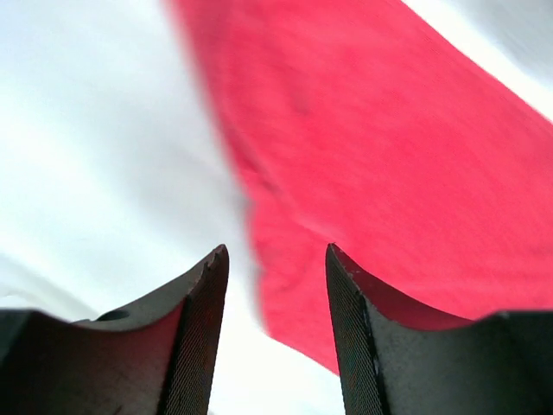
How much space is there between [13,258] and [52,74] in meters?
0.194

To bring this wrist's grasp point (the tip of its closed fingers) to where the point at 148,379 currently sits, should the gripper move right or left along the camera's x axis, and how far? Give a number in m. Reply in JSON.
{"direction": "left", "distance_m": 0.023}

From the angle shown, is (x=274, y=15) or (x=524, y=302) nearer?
(x=274, y=15)

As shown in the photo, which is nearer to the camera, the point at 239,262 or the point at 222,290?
the point at 222,290

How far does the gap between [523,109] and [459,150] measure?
5.4cm

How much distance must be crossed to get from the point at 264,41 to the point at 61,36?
16.8cm

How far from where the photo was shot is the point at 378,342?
0.069 meters

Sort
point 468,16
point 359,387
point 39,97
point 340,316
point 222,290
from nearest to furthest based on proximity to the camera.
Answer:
point 359,387
point 340,316
point 222,290
point 468,16
point 39,97

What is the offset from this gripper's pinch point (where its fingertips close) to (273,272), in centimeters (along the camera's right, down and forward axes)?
(-0.4, 4.1, 17.0)

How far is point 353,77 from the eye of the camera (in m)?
0.262

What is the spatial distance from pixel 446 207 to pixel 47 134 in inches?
14.00

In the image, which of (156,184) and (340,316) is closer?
(340,316)

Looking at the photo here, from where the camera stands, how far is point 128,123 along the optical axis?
0.290 metres

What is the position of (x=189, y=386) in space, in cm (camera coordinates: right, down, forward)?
(-2.3, 4.5, 8.5)

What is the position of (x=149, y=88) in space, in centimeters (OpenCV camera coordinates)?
(-10.8, -10.1, 28.0)

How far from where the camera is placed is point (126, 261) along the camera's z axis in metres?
0.332

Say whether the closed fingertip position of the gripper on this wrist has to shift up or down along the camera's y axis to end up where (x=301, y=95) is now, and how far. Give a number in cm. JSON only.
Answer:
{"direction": "up", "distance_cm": 10.9}

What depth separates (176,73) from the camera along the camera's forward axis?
274 millimetres

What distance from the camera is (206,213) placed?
1.012 feet

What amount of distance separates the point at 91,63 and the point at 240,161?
5.80 inches

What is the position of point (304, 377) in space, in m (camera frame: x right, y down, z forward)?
(0.026, 0.176, 0.353)

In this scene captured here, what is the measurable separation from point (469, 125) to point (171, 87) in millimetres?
242

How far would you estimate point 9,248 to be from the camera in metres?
0.342

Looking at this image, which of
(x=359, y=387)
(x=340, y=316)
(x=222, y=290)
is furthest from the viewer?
(x=222, y=290)

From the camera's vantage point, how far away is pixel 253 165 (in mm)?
290

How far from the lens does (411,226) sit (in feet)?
0.955

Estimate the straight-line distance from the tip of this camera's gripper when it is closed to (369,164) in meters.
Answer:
0.160
